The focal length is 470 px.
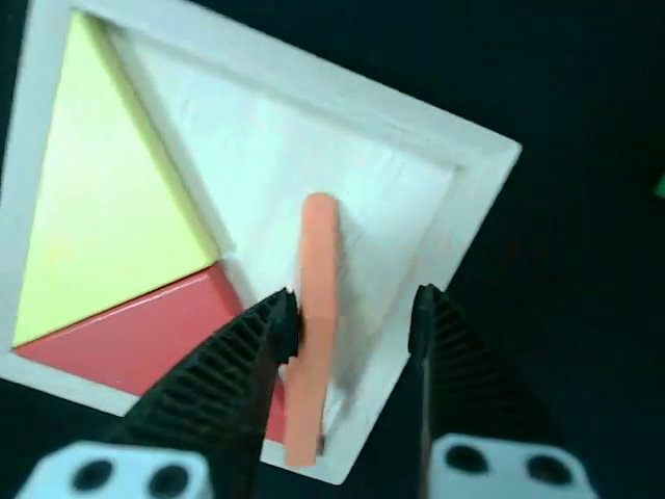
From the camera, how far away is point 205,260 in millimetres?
138

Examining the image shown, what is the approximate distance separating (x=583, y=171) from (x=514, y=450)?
87 mm

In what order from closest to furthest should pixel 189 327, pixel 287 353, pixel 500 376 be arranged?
1. pixel 500 376
2. pixel 287 353
3. pixel 189 327

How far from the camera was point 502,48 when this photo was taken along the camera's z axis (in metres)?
0.121

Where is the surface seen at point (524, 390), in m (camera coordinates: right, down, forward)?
(0.037, 0.028, 0.089)

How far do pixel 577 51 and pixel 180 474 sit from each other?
130 mm

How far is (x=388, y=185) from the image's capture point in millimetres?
133

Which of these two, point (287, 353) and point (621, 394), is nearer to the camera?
point (287, 353)

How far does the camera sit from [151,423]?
0.274 feet

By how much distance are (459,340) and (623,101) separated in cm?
7.9

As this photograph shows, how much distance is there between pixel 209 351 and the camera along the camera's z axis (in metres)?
0.102

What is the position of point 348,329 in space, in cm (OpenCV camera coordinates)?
(0.7, 2.7, 14.9)

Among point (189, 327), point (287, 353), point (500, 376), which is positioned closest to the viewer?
point (500, 376)

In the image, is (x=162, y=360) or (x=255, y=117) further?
(x=162, y=360)

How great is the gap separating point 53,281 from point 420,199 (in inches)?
4.38

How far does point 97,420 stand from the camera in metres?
0.164

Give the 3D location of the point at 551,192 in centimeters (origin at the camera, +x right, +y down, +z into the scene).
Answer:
(6.3, -1.4, 13.3)

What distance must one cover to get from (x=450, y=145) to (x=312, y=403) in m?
0.083

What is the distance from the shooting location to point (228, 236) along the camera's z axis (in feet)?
0.456

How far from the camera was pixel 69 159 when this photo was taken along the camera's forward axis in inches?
5.11

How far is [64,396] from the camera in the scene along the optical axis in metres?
0.157
